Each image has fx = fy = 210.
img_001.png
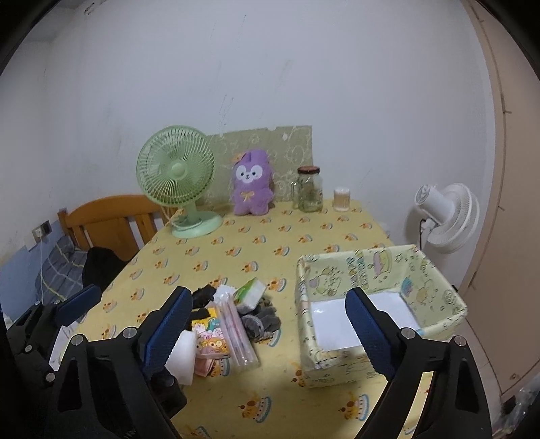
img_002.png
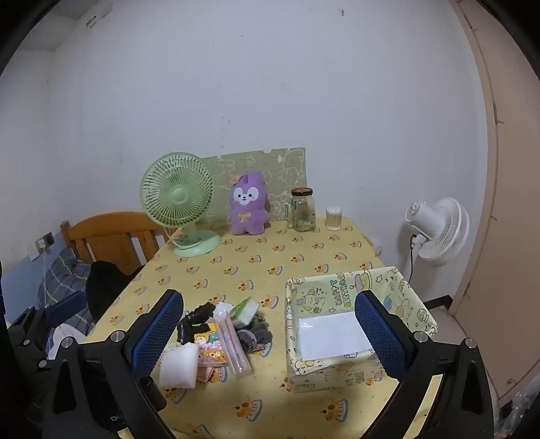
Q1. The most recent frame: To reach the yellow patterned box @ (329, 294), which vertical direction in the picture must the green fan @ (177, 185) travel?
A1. down

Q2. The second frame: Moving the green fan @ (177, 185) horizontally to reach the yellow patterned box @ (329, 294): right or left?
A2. right

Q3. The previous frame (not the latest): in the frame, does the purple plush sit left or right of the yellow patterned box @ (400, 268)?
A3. left

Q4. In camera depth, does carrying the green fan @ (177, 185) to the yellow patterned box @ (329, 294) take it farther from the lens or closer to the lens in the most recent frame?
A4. closer

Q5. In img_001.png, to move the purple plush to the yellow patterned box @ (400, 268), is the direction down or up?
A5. down

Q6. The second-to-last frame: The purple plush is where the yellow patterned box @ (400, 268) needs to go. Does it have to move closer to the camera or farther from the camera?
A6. farther

